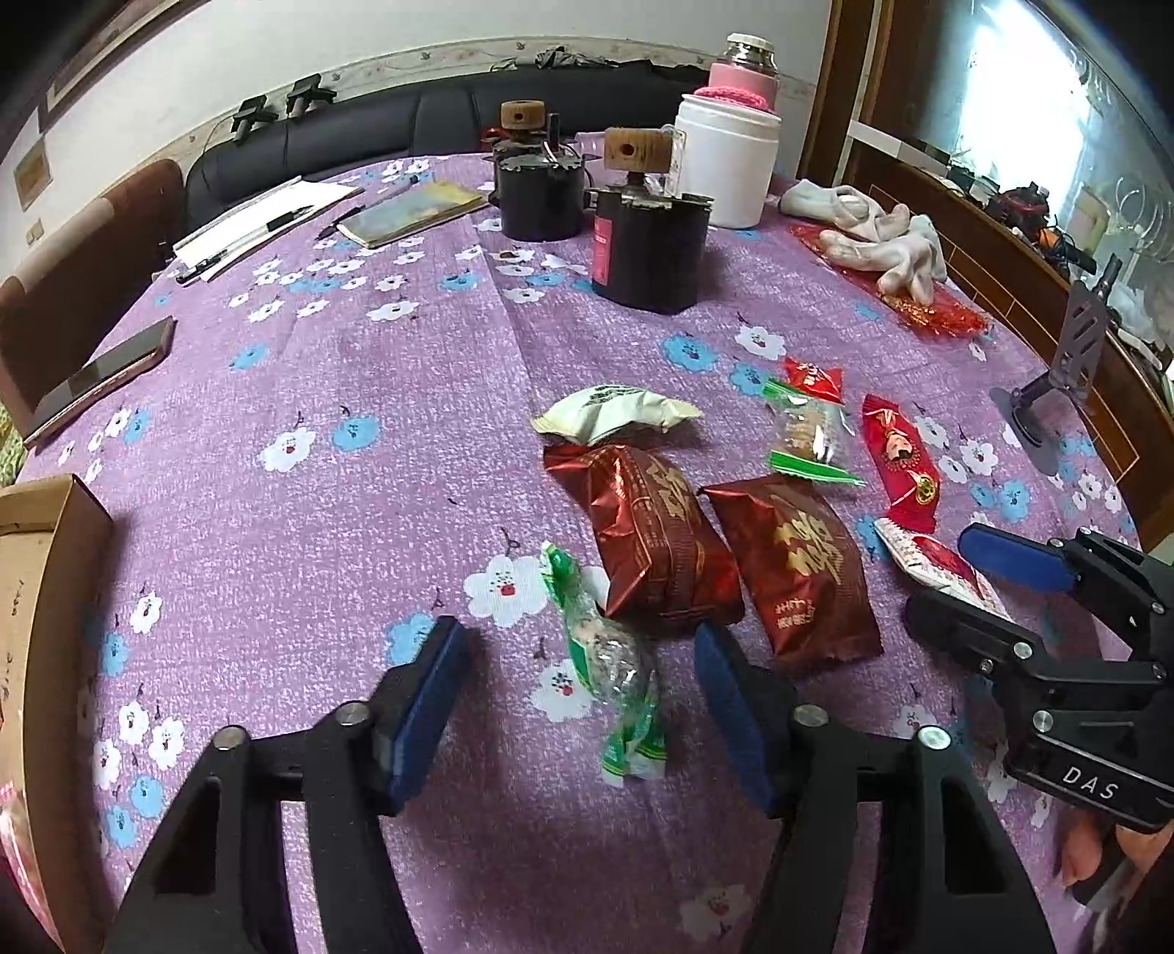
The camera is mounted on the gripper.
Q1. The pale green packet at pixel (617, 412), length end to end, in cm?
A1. 5.3 centimetres.

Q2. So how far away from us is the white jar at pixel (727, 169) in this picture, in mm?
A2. 255 millimetres.

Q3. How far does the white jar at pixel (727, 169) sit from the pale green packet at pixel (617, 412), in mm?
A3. It's about 262 millimetres.

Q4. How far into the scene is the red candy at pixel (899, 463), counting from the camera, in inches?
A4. That's 5.9 inches.

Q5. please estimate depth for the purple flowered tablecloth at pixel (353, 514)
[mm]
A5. 141 millimetres or so.

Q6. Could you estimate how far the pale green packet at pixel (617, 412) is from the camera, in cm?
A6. 15.0 centimetres from the camera.

